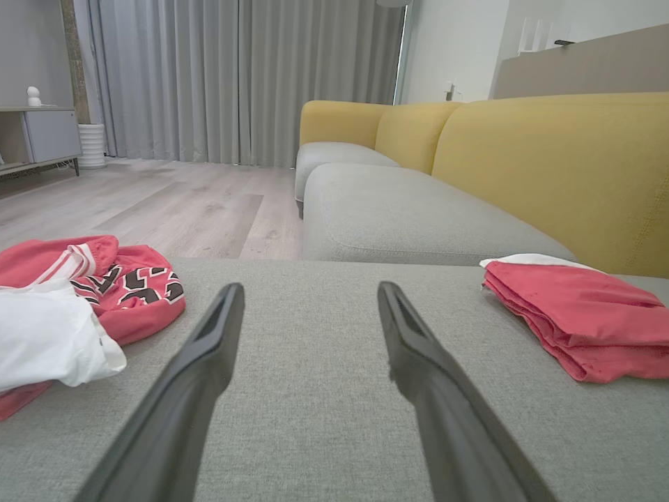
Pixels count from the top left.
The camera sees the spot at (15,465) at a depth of 0.6 feet.
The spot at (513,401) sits 0.8 feet from the camera.
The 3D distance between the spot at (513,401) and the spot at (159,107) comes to 12.9 feet.
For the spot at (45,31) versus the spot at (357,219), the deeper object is the spot at (45,31).
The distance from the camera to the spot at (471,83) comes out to 6.7 feet.
